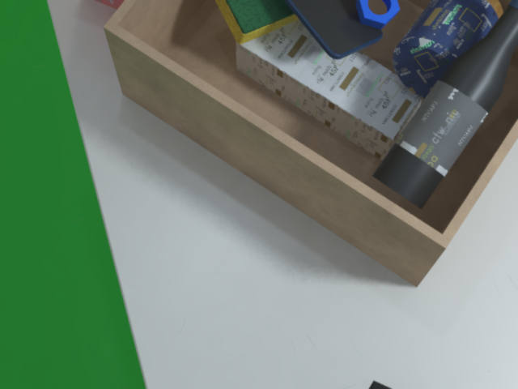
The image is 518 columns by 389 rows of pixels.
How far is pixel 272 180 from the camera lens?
1.106 m

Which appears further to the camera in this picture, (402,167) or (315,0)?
(315,0)

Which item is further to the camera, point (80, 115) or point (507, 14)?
point (80, 115)

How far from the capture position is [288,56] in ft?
3.664

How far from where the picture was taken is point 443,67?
1.046m

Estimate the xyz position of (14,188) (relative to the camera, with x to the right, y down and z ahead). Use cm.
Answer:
(-47.6, -1.2, 199.2)

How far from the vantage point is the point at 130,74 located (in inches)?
43.20

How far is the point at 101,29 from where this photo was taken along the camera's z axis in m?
1.204

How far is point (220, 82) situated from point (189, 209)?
0.156 meters

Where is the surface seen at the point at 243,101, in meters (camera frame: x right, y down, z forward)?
(-0.018, -0.107, 1.176)

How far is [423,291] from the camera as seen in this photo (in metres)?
1.115

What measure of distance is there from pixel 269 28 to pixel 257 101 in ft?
0.323

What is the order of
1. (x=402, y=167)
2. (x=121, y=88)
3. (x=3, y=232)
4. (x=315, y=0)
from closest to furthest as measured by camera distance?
(x=402, y=167), (x=315, y=0), (x=121, y=88), (x=3, y=232)

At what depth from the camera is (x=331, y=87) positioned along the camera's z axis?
3.631 feet

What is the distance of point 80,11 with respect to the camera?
3.973 ft

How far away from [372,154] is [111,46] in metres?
0.318

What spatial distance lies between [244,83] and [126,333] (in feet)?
2.806

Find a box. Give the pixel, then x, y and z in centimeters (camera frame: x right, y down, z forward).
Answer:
(331, 86), at (7.8, -11.7, 110.7)
